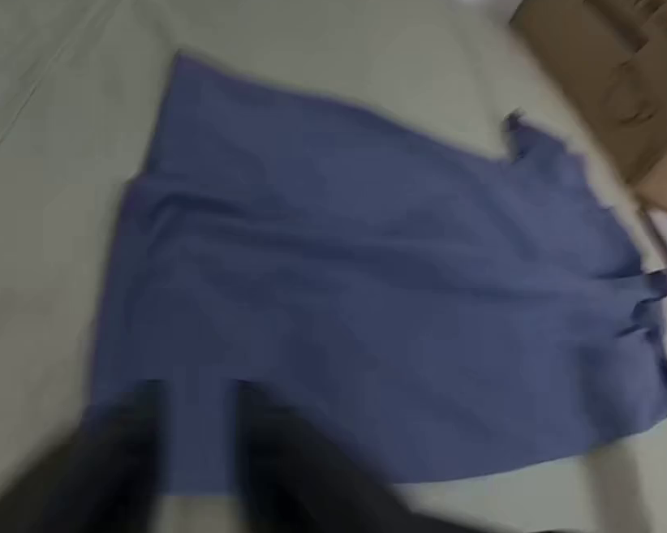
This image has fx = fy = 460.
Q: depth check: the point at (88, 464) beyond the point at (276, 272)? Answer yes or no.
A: no
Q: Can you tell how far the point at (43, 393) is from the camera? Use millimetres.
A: 181
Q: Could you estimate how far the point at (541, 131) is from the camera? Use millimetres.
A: 600
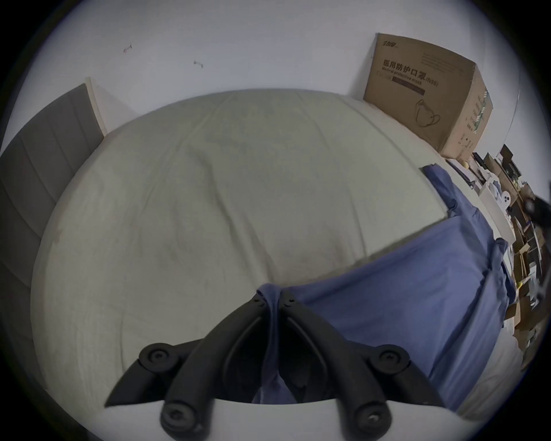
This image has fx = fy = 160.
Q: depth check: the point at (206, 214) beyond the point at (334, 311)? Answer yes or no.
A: yes
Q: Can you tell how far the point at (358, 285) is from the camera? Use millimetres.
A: 135
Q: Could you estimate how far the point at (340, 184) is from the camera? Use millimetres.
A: 206
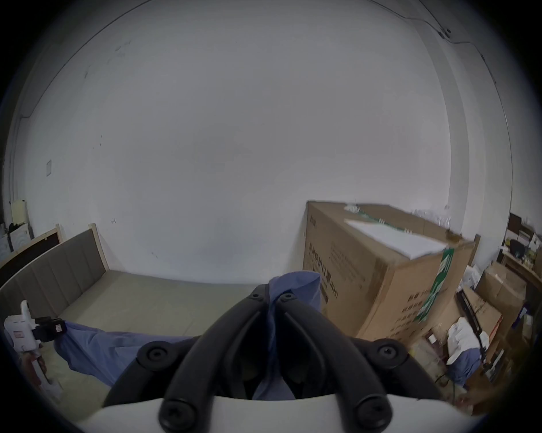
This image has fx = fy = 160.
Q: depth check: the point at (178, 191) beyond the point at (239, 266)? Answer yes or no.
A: no
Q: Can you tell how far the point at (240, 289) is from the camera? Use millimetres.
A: 863
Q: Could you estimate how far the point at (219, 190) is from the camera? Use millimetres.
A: 784
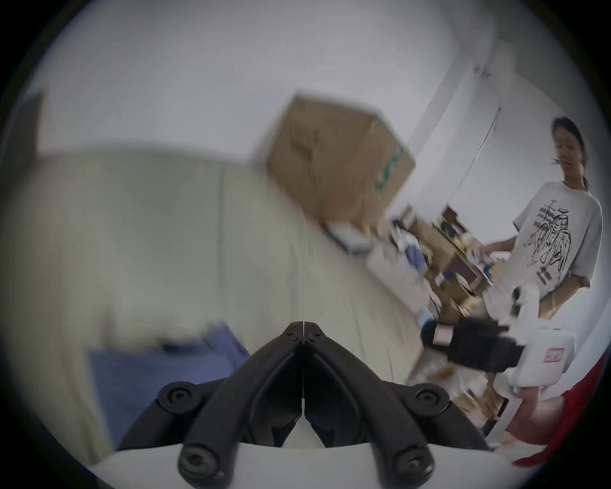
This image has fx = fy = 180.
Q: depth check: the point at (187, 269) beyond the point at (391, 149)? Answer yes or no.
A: no
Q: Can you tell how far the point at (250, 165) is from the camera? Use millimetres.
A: 1012
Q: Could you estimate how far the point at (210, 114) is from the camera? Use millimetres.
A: 673
